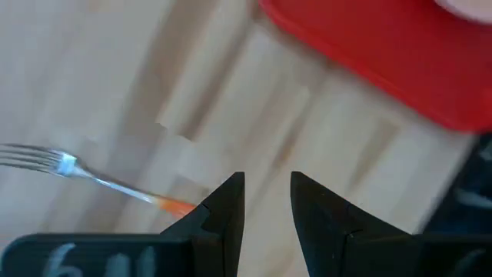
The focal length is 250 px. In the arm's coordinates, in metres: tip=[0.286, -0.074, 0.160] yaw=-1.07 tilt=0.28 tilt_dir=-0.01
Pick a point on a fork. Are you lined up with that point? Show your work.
Fork: at (51, 161)
Going straight down, the gripper lands at: (235, 142)
Error right in the picture ≈ -0.192 m
Error up in the picture ≈ -0.017 m
Picture right, in the arm's axes = (cos(yaw), sin(yaw)) = (cos(-1.07), sin(-1.07)) = (0.480, -0.877)
Picture up, in the arm's axes = (-sin(yaw), cos(yaw)) = (0.877, 0.480)
Move = error right * picture right + error up * picture up = -0.192 * (0.480, -0.877) + (-0.017) * (0.877, 0.480) = (-0.107, 0.160) m
Target = tip + move = (0.286, -0.074) + (-0.107, 0.160) = (0.179, 0.086) m
Distance to move = sqrt((-0.107)^2 + 0.160^2) = 0.192 m
Lined up (within 0.02 m)? 0.192 >= 0.02, so no
